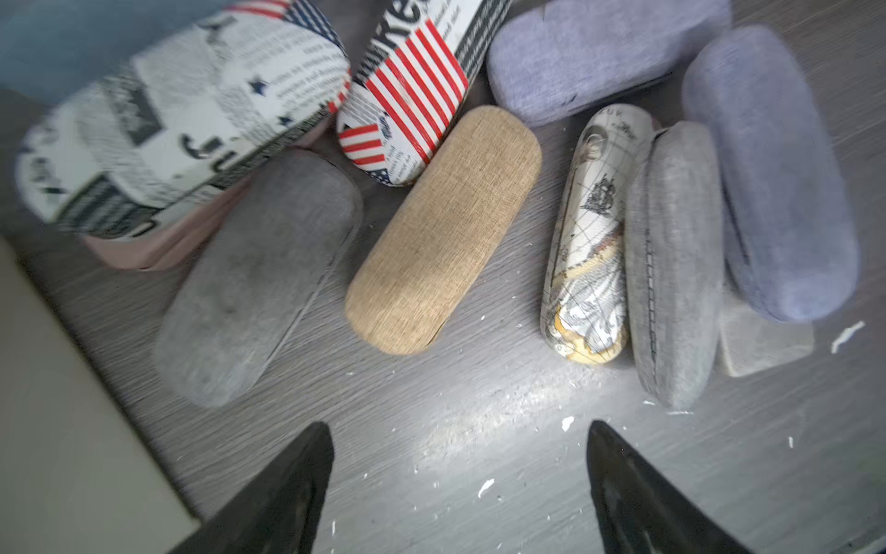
Question: Give me the side offset to the tan case at (443, 230), measured from the fingertips. I need it in centimeters. Leave out the unit. Use signs: + is left.
Answer: 0.4

Question: What lateral correction lines the TCP up with the grey case at (258, 279) in centimeters? Leave out the unit. Count left as positive.
Answer: 10.2

Question: Compute the depth of the grey case at (258, 279) in camera coordinates. I need it in centimeters. Leave out the unit.
Answer: 16.4

